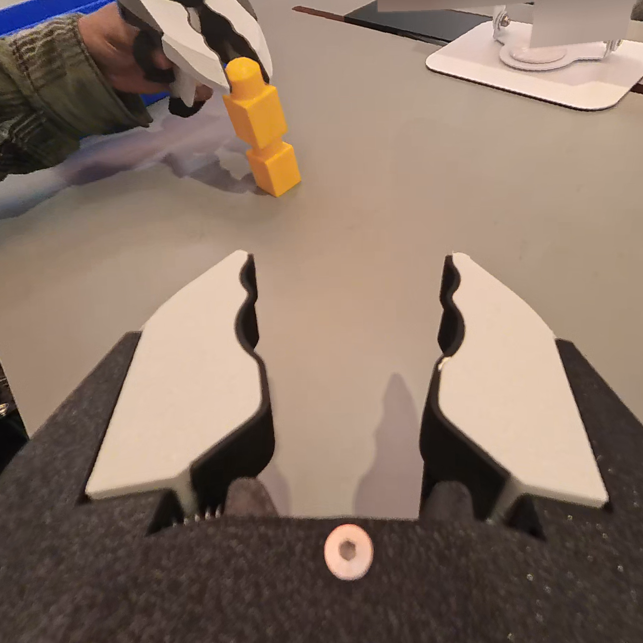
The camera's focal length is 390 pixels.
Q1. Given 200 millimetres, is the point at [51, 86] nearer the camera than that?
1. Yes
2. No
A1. 2

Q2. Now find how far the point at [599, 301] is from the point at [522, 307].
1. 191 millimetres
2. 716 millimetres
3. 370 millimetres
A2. 1

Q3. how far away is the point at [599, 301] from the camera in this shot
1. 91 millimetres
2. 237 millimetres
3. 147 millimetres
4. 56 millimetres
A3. 2

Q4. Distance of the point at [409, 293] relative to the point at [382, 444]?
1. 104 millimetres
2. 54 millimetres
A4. 1

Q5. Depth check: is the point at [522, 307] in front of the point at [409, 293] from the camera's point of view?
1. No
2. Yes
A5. 2

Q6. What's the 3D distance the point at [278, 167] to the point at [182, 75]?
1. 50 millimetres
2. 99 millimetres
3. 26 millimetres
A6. 2

